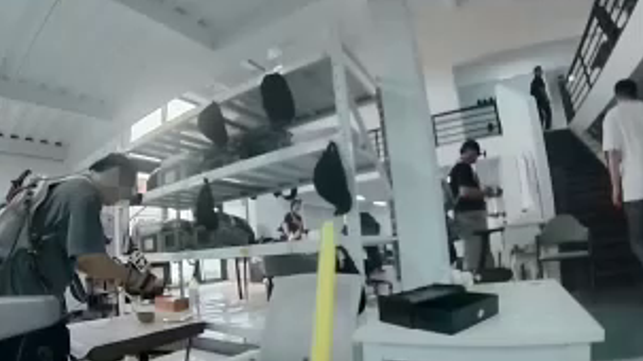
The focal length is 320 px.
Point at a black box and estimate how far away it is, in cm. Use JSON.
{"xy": [446, 317], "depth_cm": 72.1}
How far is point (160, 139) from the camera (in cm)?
204.8
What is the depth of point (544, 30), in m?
4.490
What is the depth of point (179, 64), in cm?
277.1
